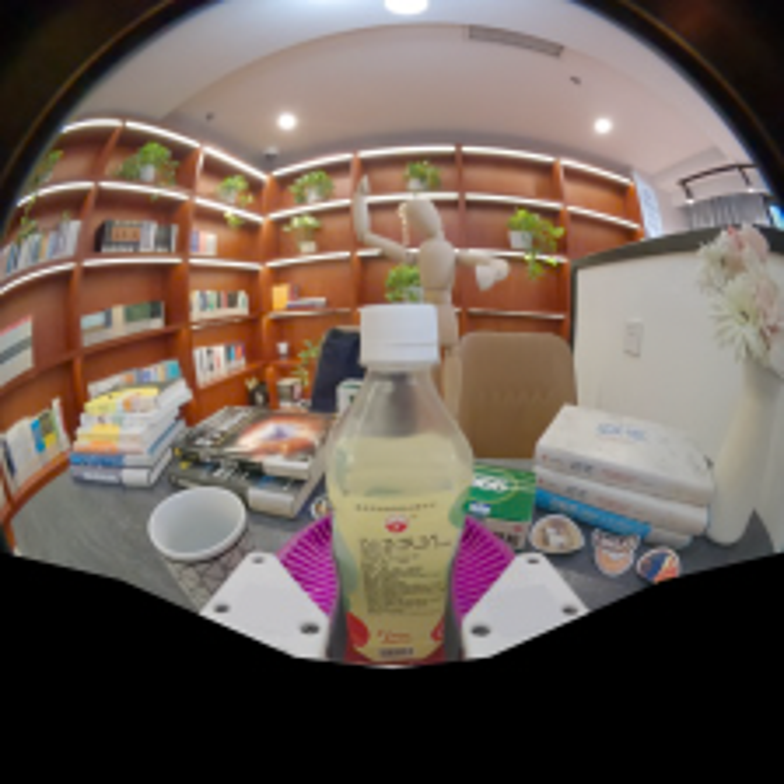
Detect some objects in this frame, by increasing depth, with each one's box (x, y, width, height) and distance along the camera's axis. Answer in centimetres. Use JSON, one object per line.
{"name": "purple basket", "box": [276, 518, 238, 105], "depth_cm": 9.7}
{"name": "white bowl", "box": [147, 486, 98, 78], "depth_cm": 18.9}
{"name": "book", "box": [466, 462, 70, 88], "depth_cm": 22.2}
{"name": "book", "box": [168, 458, 154, 60], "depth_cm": 30.8}
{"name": "book", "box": [175, 406, 157, 74], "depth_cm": 38.0}
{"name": "brown chair", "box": [458, 332, 120, 126], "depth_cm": 91.0}
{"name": "green potted plant", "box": [508, 206, 56, 70], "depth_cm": 179.9}
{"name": "green potted plant", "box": [406, 161, 35, 31], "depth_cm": 185.8}
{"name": "green potted plant", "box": [290, 172, 42, 31], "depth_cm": 197.9}
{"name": "green potted plant", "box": [385, 266, 39, 35], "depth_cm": 208.2}
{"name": "green potted plant", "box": [284, 214, 38, 42], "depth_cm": 214.2}
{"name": "wooden bookshelf", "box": [0, 119, 644, 319], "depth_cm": 219.8}

